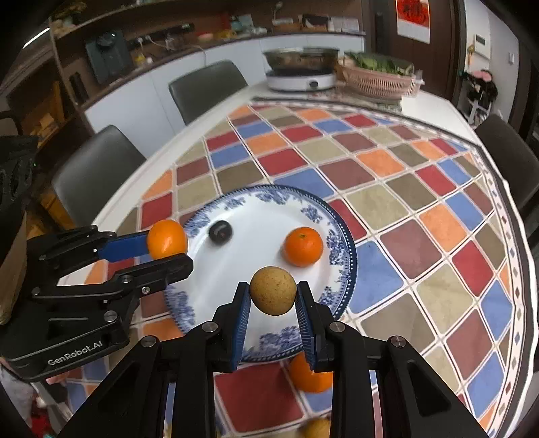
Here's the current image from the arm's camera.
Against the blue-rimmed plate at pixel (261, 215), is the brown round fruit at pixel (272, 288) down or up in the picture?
down

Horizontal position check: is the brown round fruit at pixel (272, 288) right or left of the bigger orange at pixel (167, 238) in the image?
right

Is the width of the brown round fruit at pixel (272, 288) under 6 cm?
yes

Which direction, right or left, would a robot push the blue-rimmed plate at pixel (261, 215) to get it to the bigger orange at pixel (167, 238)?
left

